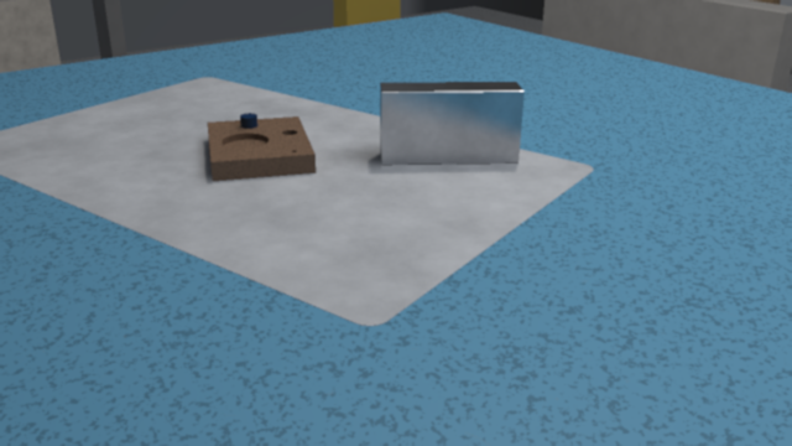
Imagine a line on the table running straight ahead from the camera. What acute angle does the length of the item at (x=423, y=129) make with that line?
86°.
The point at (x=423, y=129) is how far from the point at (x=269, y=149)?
163 millimetres.
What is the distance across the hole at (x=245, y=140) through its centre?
50 millimetres.
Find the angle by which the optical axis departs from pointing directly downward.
65°.
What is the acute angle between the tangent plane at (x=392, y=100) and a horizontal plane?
90°.
